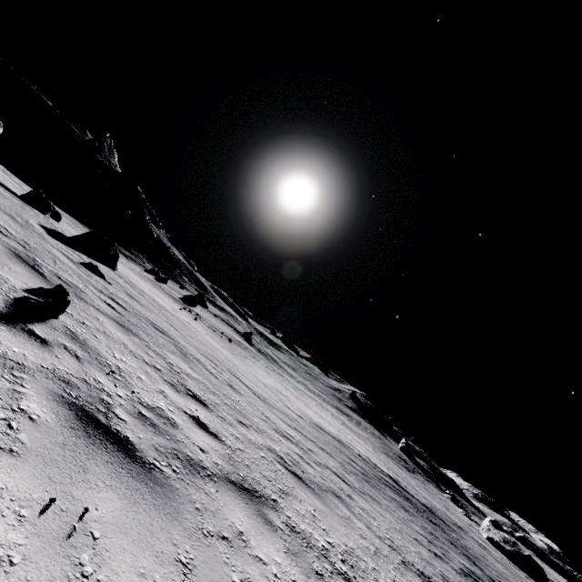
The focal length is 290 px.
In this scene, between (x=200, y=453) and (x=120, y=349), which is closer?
(x=200, y=453)

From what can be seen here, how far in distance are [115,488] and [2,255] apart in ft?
14.1

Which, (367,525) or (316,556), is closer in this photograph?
(316,556)

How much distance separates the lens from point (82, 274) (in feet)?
24.8

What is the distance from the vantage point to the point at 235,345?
1056 inches

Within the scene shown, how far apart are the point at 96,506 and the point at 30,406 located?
845mm

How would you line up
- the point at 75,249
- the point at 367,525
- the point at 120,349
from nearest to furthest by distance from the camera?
the point at 120,349, the point at 367,525, the point at 75,249

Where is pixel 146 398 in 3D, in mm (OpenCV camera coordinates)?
(-1722, 1287, 3477)

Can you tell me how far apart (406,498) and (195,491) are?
711 inches

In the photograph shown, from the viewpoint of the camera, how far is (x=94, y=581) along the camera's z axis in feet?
4.17

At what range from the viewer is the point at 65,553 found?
1.29 m

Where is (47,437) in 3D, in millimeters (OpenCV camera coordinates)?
(-1514, 914, 1811)

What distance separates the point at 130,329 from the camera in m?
6.01

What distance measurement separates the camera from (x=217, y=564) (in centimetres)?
192

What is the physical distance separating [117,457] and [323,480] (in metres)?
5.89

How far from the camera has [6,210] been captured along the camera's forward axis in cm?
789

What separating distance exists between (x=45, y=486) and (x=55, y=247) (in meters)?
8.81

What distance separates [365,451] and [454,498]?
38.4 meters

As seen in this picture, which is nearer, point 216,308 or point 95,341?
point 95,341

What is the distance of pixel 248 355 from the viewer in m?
27.2

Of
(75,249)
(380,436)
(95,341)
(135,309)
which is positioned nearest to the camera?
(95,341)

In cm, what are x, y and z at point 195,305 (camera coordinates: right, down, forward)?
(-1163, 171, 3528)

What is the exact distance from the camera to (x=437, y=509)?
74.1ft
